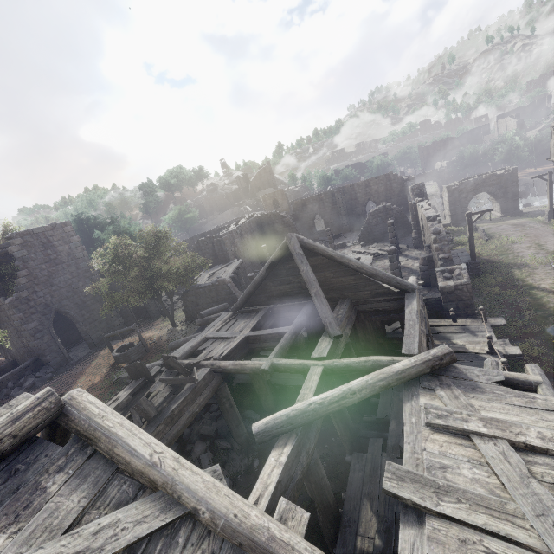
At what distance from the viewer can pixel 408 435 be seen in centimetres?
515

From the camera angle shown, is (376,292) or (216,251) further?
(216,251)

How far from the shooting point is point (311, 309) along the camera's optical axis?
1197 cm

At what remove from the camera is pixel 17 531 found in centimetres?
285

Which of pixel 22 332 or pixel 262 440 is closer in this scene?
pixel 262 440

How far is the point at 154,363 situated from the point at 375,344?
9475 millimetres

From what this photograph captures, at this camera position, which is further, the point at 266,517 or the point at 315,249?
the point at 315,249

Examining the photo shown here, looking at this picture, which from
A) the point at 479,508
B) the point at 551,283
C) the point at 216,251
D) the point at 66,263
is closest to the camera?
the point at 479,508

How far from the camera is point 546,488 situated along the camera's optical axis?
3904 millimetres

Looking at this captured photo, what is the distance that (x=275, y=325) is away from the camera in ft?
45.7

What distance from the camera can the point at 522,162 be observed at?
57500mm

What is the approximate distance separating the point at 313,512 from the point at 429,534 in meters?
6.19

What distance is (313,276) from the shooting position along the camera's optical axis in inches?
404

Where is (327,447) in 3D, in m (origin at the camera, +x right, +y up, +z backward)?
(1.91, -6.42, -10.45)

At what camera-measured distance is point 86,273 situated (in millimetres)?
22156

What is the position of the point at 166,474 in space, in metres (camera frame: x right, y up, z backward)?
(-1.38, -2.47, -3.46)

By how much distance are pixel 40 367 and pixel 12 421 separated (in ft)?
70.0

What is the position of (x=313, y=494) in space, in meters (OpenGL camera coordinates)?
(0.85, -5.06, -6.44)

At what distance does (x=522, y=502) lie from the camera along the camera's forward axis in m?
3.82

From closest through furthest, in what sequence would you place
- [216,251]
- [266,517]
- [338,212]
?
[266,517] → [216,251] → [338,212]

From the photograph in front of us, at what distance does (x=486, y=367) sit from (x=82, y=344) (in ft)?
91.7

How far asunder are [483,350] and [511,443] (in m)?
7.53

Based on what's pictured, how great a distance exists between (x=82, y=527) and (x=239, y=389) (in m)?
10.9
